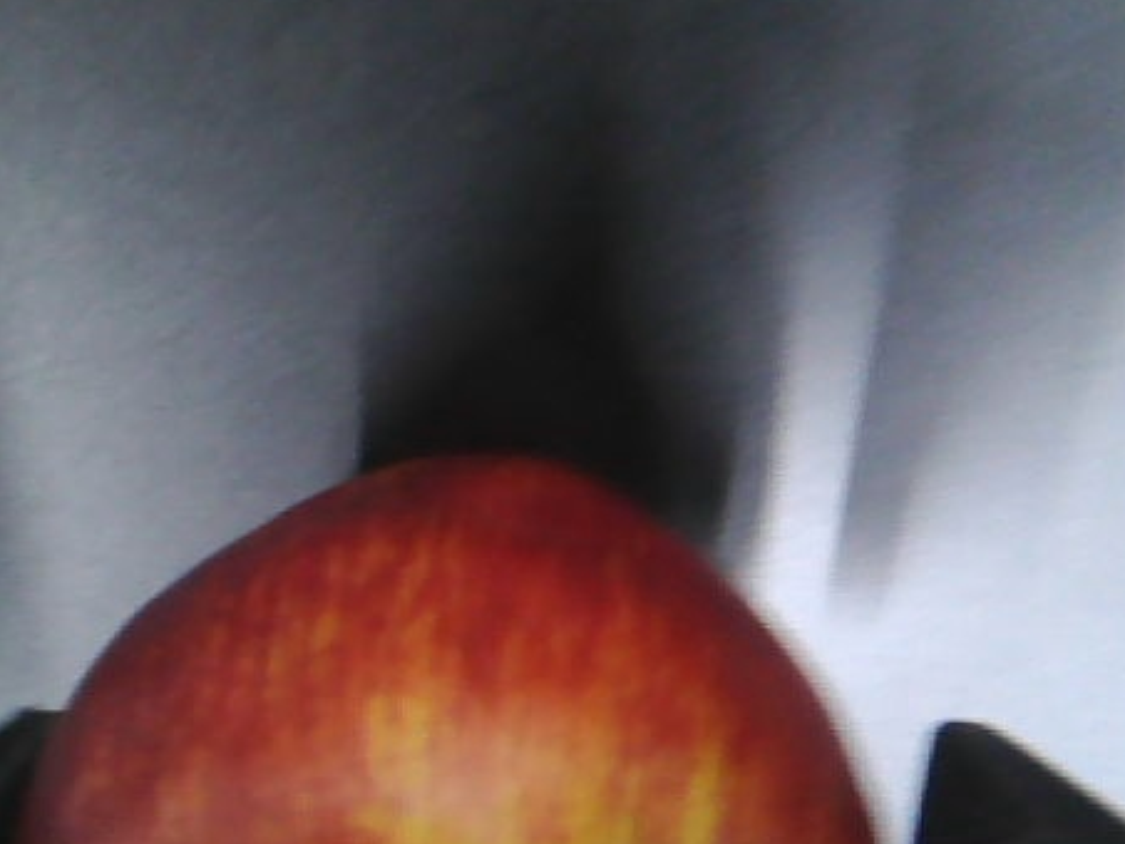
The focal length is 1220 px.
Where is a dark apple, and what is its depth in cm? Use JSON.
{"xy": [448, 817], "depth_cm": 7.9}
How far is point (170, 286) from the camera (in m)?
0.137
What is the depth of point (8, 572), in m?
0.154
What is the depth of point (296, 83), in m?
0.127
